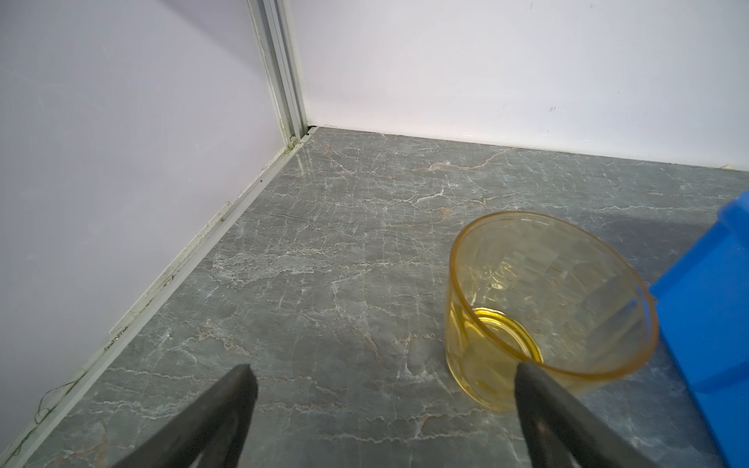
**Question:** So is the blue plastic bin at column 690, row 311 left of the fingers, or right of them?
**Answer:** right

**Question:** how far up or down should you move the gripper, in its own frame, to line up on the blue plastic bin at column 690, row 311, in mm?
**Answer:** 34 mm down

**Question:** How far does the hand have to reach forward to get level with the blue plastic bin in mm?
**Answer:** 68 mm

